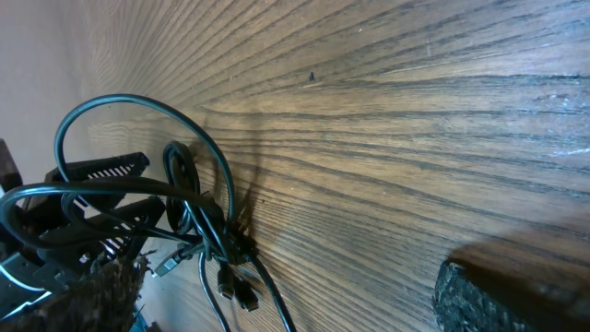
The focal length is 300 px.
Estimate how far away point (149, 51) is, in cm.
27.8
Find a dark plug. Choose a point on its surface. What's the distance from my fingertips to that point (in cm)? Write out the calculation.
Where the fingertips would meet: at (292, 274), depth ≈ 9.5 cm
Dark plug: at (246, 299), depth ≈ 20.1 cm
Forward = object depth - fingertip depth = 20.1 - 9.5 = 10.6 cm
Right of the fingertips ≈ -3.1 cm
Down from the fingertips ≈ 5.6 cm
Straight-line distance = √(forward² + right² + down²) = √(10.6² + (-3.1)² + 5.6²) = 12.4 cm
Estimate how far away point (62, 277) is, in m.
0.208
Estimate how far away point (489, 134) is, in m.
0.080
